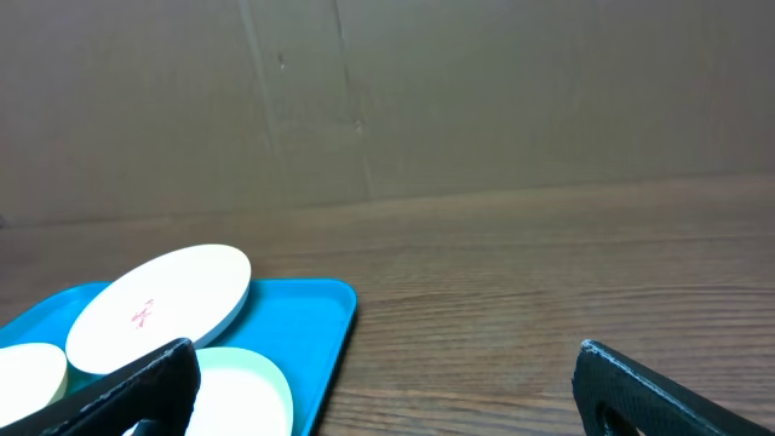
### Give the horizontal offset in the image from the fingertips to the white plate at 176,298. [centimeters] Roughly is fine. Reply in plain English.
Approximately 24 cm to the left.

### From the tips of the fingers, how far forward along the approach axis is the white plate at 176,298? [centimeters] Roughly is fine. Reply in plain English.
The white plate at 176,298: 29 cm.

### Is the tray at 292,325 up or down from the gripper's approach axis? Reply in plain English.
Move the gripper down.

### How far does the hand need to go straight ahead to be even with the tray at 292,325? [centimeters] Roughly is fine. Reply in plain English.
Looks like 24 cm.

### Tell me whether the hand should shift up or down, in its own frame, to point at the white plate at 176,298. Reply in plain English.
Move the gripper down.

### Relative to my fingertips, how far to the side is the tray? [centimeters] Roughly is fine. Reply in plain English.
Close to 9 cm to the left.

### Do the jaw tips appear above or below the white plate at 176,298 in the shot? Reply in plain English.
In the shot, the jaw tips are below the white plate at 176,298.

